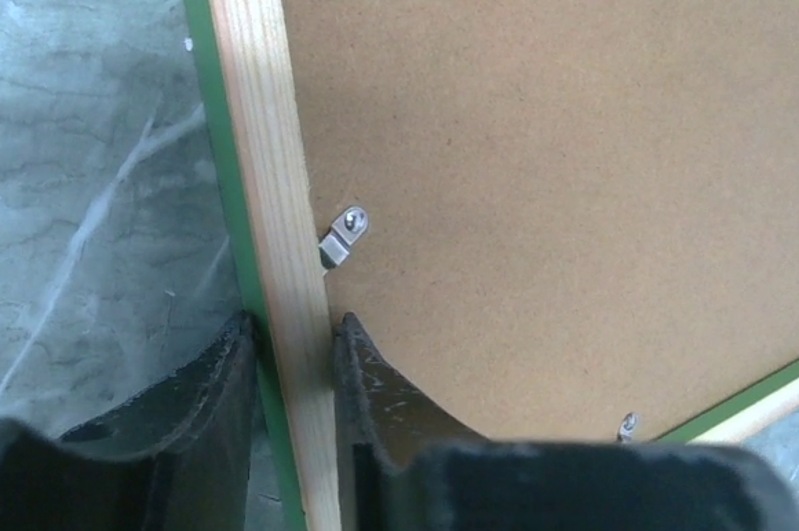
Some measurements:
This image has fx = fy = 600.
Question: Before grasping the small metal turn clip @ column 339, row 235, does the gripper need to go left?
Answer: no

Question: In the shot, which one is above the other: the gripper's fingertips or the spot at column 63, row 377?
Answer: the gripper's fingertips

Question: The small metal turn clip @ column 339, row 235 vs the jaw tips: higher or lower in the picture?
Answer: higher

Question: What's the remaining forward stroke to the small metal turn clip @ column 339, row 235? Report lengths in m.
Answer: 0.017 m

